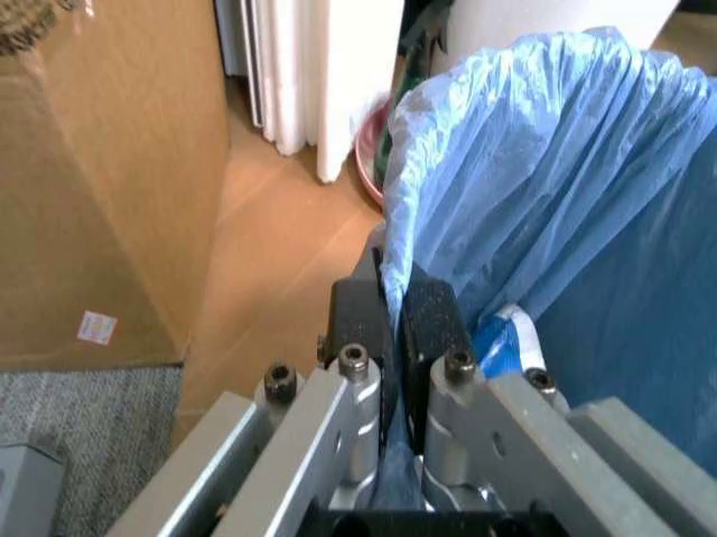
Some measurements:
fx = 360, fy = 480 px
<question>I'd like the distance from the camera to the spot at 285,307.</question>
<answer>48.6 cm</answer>
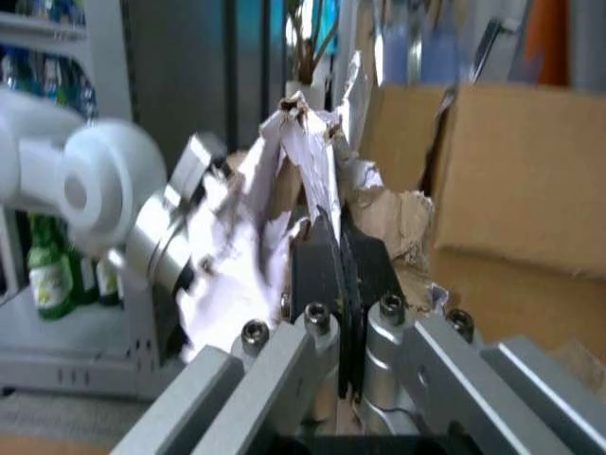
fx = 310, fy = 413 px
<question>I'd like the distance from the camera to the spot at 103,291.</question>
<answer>72.4 cm</answer>
